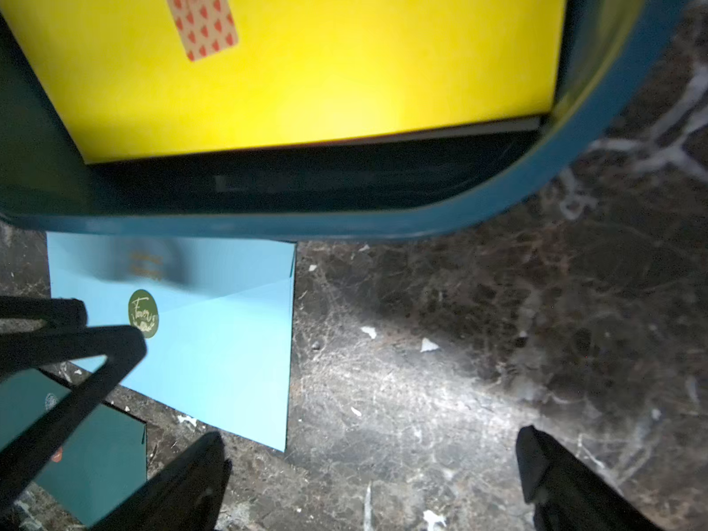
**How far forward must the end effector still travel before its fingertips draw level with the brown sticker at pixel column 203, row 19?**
Approximately 5.9cm.

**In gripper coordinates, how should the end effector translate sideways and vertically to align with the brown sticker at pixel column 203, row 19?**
5.6cm to the left, 11.4cm up.

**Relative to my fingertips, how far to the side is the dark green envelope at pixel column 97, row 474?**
21.5cm to the left.

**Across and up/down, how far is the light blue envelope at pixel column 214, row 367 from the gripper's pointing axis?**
9.5cm to the left, 4.0cm down.

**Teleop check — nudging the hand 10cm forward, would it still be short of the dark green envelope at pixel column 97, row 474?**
No.

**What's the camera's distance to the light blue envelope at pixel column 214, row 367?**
Approximately 17.9cm.

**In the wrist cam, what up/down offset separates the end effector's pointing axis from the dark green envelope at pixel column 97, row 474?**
14.7cm down.

